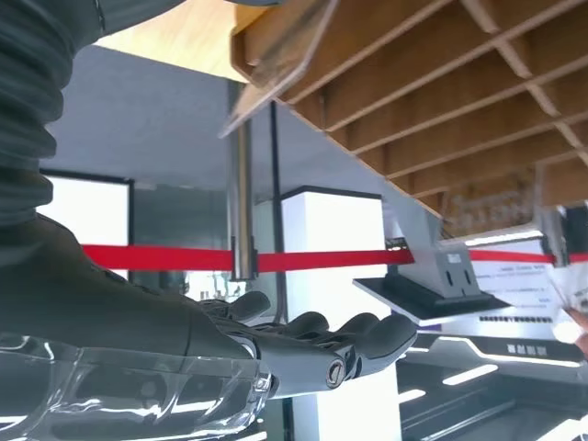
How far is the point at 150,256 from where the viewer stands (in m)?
0.788

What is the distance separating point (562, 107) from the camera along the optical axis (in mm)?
160

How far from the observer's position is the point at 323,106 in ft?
0.700

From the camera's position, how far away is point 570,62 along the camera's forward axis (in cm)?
13.8

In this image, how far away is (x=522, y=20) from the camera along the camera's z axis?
13.1 cm
